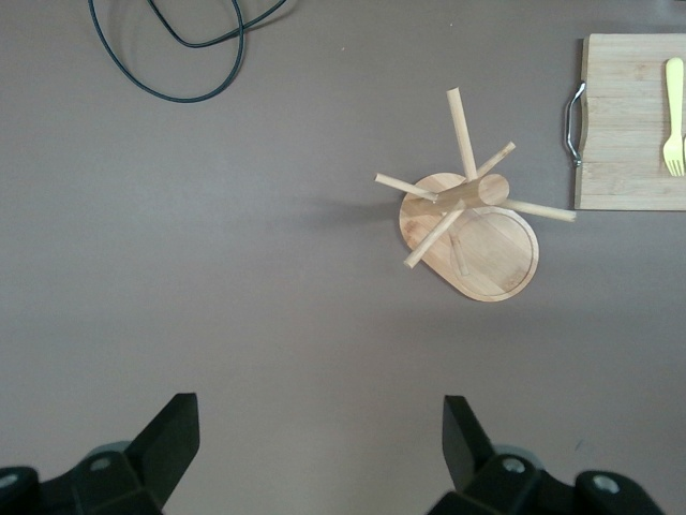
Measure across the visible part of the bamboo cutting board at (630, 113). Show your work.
True size: about 23.7 cm
Opposite edges: (630, 34), (630, 209)
Apparent size = 209 - 34 = 175 px
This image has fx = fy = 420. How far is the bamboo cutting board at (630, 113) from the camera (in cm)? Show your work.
Depth = focal length * true size / apparent size = 420 * 23.7 / 175 = 56.9 cm
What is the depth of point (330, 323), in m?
0.62
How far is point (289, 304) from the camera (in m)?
0.62
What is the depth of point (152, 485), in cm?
11.9
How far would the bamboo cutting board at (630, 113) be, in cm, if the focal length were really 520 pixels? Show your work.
Depth = focal length * true size / apparent size = 520 * 23.7 / 175 = 70.4 cm
